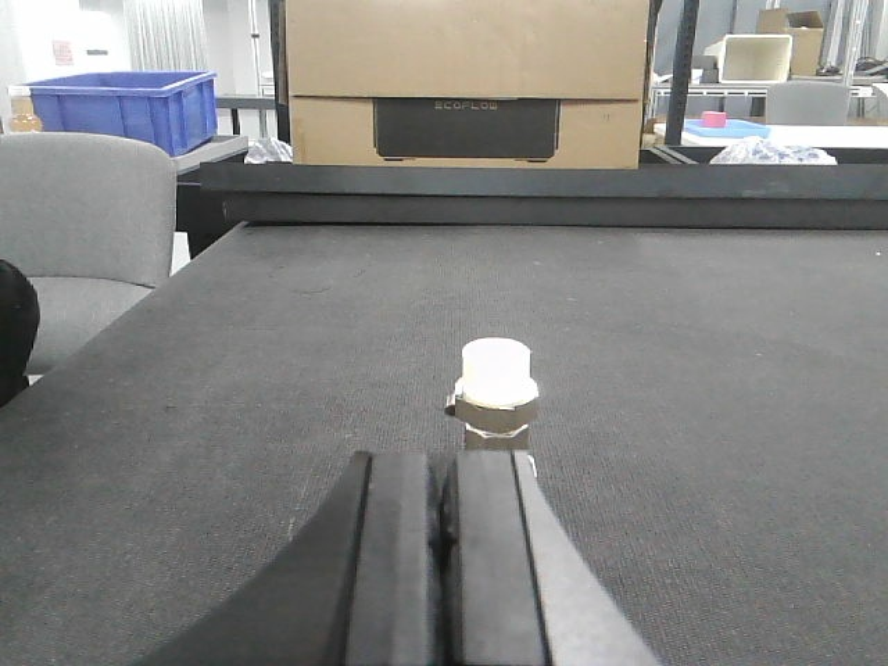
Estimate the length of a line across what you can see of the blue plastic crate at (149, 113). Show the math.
Actual size ~ 38.2 cm
Endpoints: (37, 115), (216, 112)
Size in pixels = sqrt((216 - 37)**2 + (115 - 112)**2) = 179 px
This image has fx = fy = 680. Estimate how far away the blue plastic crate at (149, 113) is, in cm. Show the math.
Distance from the camera = focal length * actual size / size in pixels = 680 * 38.2 / 179 = 145.1 cm
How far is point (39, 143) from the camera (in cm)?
107.0
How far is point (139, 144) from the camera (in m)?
1.07
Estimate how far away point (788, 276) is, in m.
0.71
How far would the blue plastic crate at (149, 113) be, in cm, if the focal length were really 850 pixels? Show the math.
Distance from the camera = focal length * actual size / size in pixels = 850 * 38.2 / 179 = 181.4 cm
